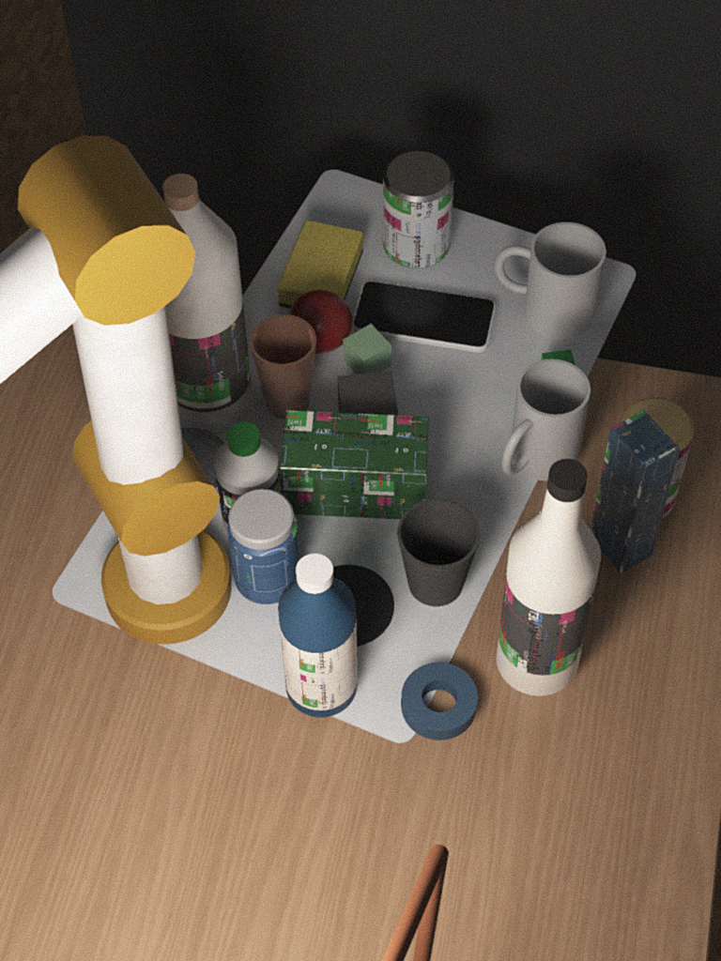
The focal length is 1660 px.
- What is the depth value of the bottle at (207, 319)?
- It's about 153 cm away.
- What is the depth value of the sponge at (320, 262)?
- It's about 177 cm away.
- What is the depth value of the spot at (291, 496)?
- It's about 160 cm away.
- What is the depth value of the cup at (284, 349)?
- It's about 167 cm away.
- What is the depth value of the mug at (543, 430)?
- It's about 158 cm away.
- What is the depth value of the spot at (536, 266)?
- It's about 168 cm away.
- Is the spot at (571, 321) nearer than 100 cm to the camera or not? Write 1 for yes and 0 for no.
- 0
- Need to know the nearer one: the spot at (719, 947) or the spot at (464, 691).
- The closer one is the spot at (464, 691).
